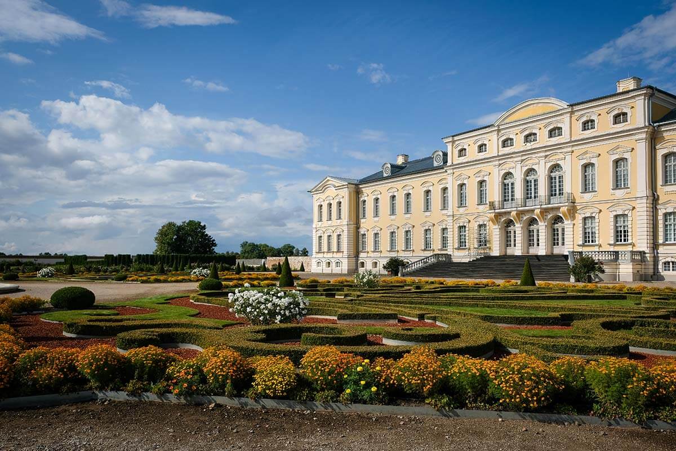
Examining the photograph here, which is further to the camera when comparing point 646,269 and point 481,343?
point 646,269

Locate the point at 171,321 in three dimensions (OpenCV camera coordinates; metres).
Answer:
(-3.50, 2.02, 10.68)

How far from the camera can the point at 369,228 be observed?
4944 centimetres

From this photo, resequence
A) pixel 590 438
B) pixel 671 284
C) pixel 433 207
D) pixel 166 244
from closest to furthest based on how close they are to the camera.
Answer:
pixel 590 438, pixel 671 284, pixel 433 207, pixel 166 244

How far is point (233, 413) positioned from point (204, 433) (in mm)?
623

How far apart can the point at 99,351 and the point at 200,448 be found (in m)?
2.61

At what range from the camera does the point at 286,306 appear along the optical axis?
1119cm

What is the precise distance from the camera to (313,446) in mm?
5316

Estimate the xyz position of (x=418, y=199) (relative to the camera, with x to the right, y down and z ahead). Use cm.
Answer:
(713, -233, 4512)

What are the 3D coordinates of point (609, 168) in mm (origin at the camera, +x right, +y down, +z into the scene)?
(17179, -3614, 32125)

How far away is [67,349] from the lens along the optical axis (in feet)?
24.8

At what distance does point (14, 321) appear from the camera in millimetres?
12609

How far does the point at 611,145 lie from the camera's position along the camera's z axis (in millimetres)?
31984

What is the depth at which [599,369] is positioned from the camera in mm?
6039

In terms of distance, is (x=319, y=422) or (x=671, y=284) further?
(x=671, y=284)

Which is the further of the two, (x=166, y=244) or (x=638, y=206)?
(x=166, y=244)

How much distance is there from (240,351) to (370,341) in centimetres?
288

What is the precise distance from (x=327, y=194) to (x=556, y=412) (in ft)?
155

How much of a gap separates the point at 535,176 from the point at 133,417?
35119mm

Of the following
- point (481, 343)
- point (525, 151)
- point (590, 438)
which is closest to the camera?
point (590, 438)

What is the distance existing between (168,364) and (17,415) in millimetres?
1840

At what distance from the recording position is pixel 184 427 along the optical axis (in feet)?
19.2

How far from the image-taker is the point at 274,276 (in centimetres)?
3894
